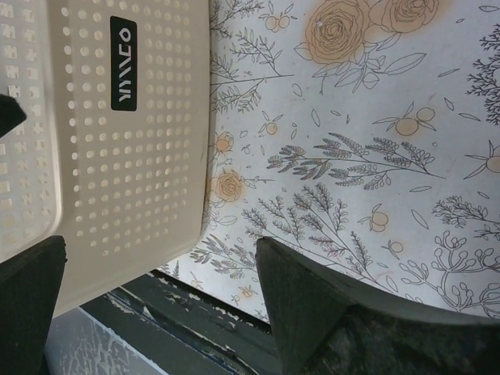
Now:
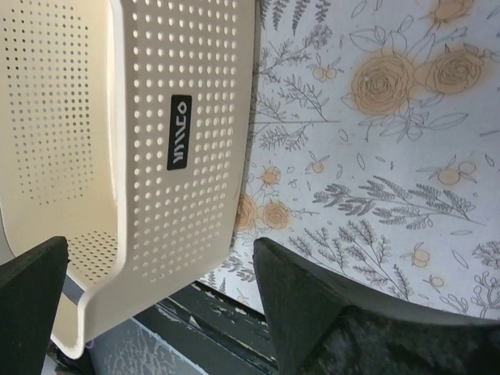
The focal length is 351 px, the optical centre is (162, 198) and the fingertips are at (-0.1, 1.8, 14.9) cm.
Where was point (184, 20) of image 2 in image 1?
out of view
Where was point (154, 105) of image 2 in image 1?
[89, 24]
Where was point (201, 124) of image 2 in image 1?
[152, 60]
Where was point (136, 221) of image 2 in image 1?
[75, 169]
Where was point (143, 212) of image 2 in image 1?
[84, 159]
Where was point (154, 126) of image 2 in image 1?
[90, 50]
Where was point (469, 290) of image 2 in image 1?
[430, 254]
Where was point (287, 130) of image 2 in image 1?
[240, 90]
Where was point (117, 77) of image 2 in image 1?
out of view
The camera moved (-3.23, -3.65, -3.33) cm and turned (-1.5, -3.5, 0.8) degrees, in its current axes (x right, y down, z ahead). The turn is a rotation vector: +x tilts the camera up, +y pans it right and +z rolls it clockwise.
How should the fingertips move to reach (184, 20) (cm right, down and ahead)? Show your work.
Match in image 1: out of view, so can't triangulate
Depth ≈ 24.8 cm
Right of the camera = (x - centre x) * depth / focal length = (184 - 162) * 24.8 / 351 = 1.6 cm
Down from the camera = (y - centre y) * depth / focal length = (20 - 198) * 24.8 / 351 = -12.6 cm
From the fingertips = (right, down, depth) - fingertips = (1.6, -12.6, 24.8) - (-0.1, 1.8, 14.9) = (1.7, -14.4, 9.9) cm
Between the fingers? no
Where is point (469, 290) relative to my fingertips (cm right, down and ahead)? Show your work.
Match in image 1: (430, 254)
Lens distortion: small
Without the rotation = (430, 254) rotated by (1.5, 3.5, -0.8) degrees = (465, 243)
Disparity in y = 243 - 290 = -47 px
Pixels from centre = 243 - 198 = 45 px
Depth = (focal length * move down - pixels from centre * move ahead) / disparity = (351 * (-3.65) - 45 * (-3.33)) / (-47) = (-1281.15 - (-149.85)) / (-47) = -1131.3 / (-47) = 24.1 cm
Right of the camera ≈ 21.4 cm
Down from the camera ≈ 6.4 cm
From the fingertips = (right, down, depth) - fingertips = (21.4, 6.4, 24.1) - (-0.1, 1.8, 14.9) = (21.5, 4.6, 9.2) cm
Between the fingers? no
